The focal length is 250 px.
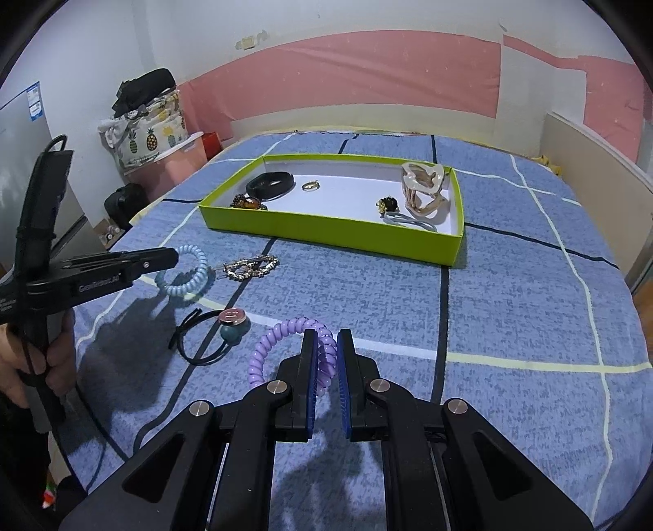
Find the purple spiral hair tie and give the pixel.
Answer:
[286, 347]

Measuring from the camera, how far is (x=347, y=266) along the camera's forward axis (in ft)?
0.685

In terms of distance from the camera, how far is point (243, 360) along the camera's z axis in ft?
0.519

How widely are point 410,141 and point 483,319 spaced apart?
1.217 feet

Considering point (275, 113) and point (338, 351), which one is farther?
point (275, 113)

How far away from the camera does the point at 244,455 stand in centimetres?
5.0

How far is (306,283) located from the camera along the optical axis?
20.1cm

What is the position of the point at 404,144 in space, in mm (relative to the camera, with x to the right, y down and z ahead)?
(142, -231, 390)

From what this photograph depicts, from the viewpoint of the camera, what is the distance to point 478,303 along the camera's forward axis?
0.551ft

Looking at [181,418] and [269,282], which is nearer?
[181,418]

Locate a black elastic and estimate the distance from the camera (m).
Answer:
(200, 339), 0.172 m

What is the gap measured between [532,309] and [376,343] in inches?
5.48

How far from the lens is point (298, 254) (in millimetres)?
226

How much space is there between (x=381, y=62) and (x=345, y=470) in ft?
4.985

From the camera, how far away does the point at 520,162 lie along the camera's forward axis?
343 millimetres

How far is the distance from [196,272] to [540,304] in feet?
1.056

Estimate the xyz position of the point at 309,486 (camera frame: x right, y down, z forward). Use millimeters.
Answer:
(-8, 113, 98)

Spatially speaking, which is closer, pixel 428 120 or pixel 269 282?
pixel 269 282

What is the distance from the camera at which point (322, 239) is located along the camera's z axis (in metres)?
0.226
